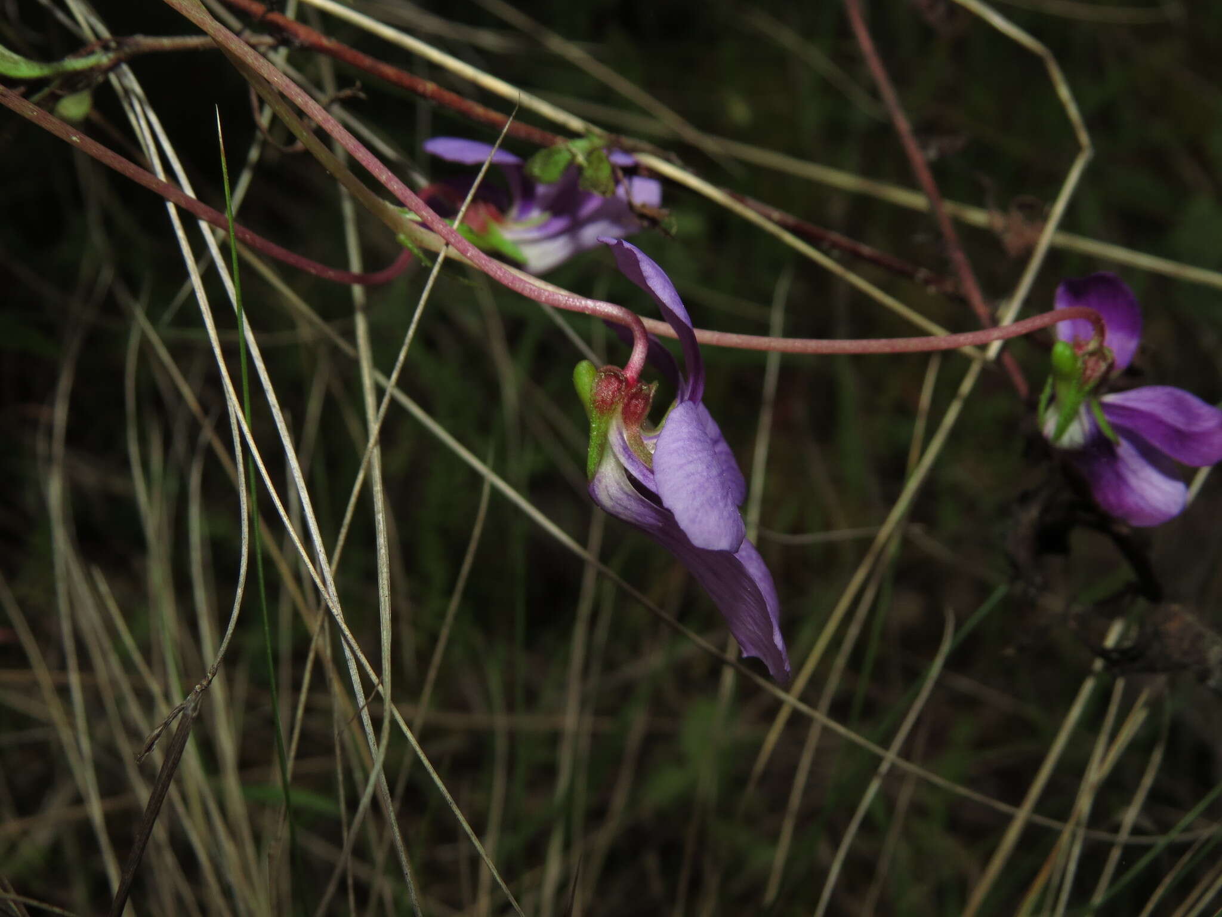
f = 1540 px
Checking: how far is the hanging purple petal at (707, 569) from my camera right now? It's 0.081 meters away.
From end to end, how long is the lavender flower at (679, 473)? It measures roughly 0.024 meters.
